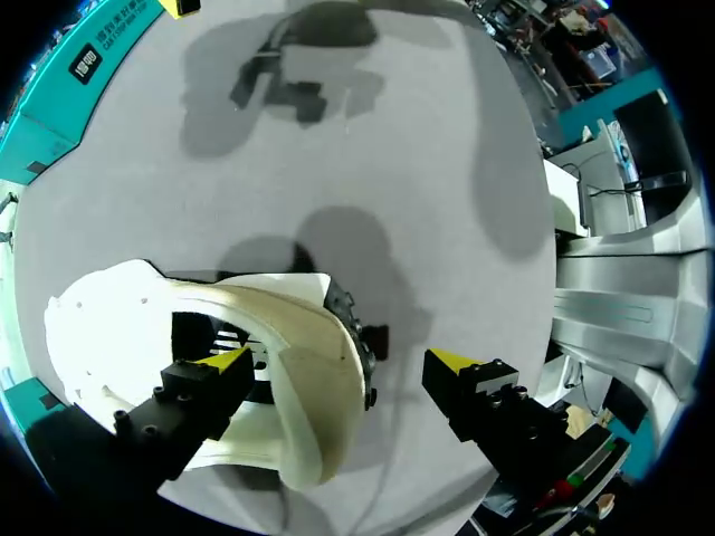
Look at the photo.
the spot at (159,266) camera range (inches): 6
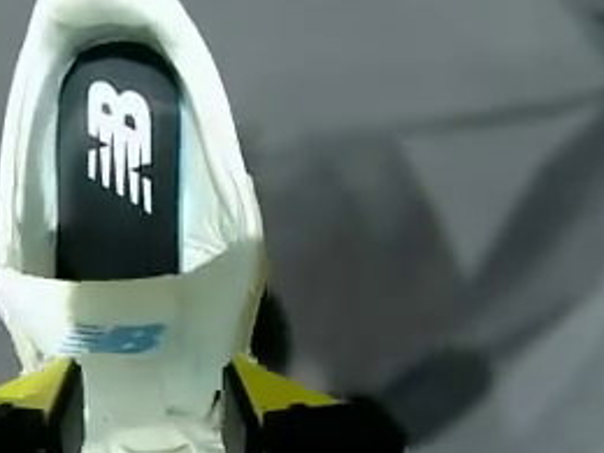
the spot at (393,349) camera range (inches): 11
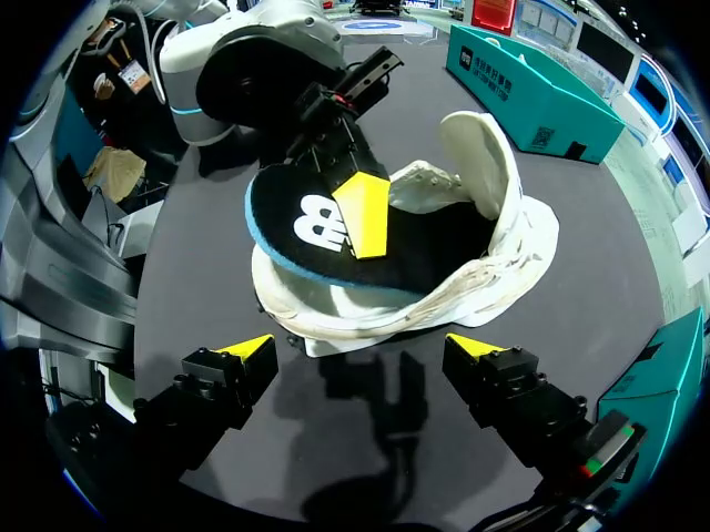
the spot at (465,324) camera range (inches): 8
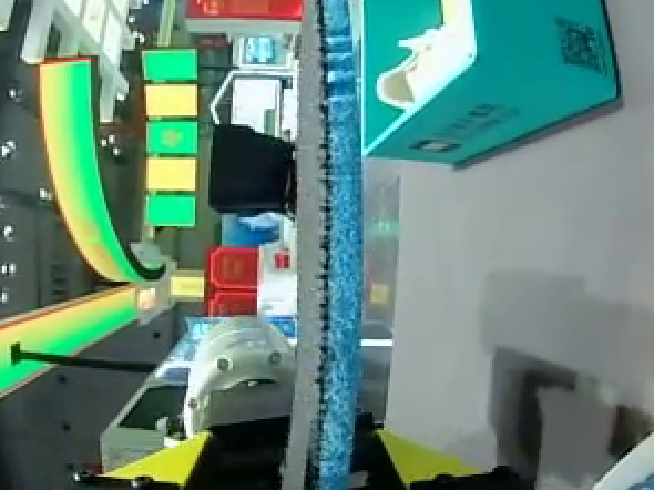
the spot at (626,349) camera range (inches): 12
